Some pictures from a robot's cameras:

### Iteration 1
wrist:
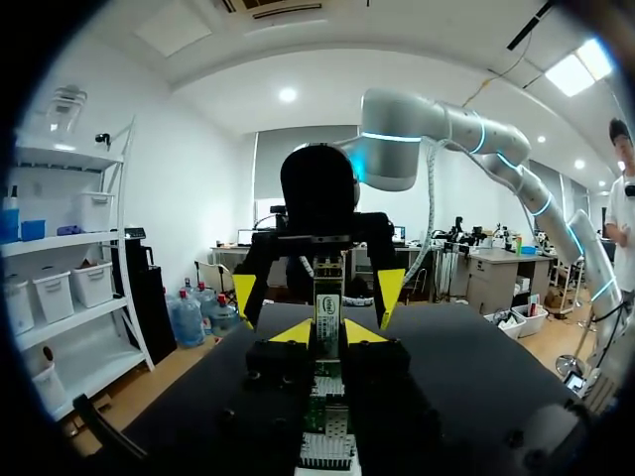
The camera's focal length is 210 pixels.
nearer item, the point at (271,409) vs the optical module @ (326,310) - The point at (271,409).
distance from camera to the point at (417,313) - 550 millimetres.
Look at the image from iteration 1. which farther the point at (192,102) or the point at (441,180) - The point at (441,180).
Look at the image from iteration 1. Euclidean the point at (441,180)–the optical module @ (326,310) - 3254 millimetres.

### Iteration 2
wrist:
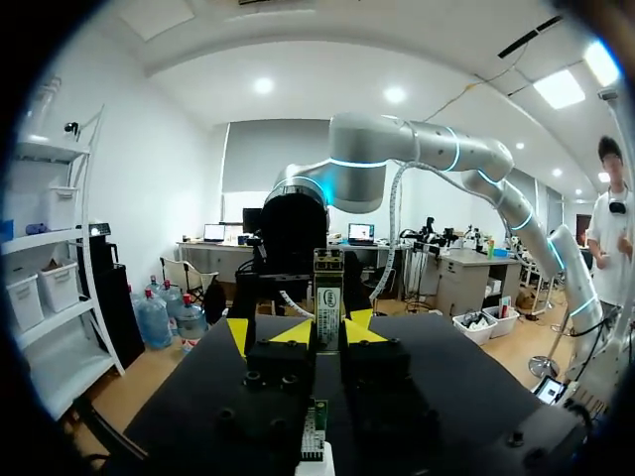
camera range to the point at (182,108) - 1766 millimetres.

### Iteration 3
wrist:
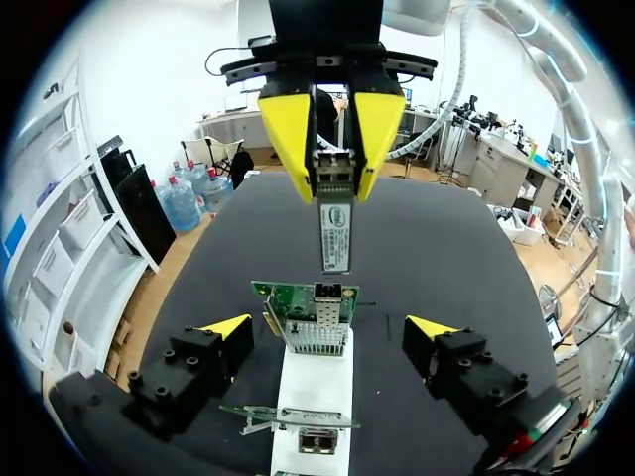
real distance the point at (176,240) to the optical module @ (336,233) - 1868 millimetres.
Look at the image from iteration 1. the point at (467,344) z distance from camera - 348 millimetres.
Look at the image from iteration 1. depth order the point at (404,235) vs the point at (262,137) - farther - The point at (262,137).
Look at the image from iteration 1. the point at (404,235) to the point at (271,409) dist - 2779 millimetres.
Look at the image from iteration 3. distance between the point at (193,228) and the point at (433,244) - 1819 millimetres.
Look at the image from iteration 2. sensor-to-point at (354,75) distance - 1611 millimetres.
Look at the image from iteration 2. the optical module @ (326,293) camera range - 101 millimetres.
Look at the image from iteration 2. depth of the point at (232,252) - 2925 millimetres.
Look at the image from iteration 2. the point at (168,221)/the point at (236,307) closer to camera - The point at (236,307).
